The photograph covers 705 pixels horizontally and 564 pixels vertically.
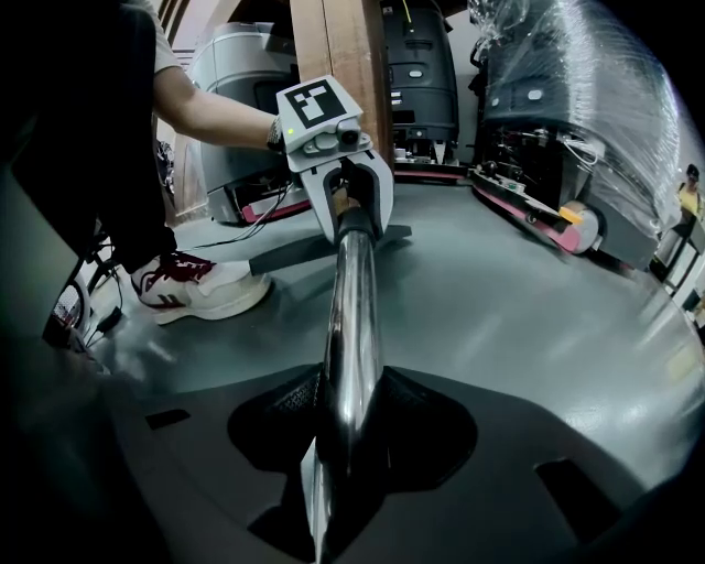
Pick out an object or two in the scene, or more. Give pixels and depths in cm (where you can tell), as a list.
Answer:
- chrome wand [354, 329]
- black floor nozzle [311, 250]: 20.2 cm

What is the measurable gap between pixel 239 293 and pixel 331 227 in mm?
158

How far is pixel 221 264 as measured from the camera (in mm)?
227

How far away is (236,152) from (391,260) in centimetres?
50.9

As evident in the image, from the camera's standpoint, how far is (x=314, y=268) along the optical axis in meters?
0.282

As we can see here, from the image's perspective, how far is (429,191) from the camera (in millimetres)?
615

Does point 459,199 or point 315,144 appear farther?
point 459,199

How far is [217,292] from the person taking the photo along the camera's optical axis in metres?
0.193

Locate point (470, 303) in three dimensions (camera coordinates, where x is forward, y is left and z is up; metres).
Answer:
(0.195, -0.156, -0.026)

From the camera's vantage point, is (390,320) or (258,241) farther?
(258,241)

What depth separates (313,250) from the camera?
0.202 m

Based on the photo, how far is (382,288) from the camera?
23.2 centimetres

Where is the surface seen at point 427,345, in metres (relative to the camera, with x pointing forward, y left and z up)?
(0.163, -0.078, -0.065)

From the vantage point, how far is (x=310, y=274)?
0.885ft

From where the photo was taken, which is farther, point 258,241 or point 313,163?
point 258,241

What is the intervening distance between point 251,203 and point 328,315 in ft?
1.565

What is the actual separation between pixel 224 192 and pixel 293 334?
546 mm

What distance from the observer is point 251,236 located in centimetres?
44.1
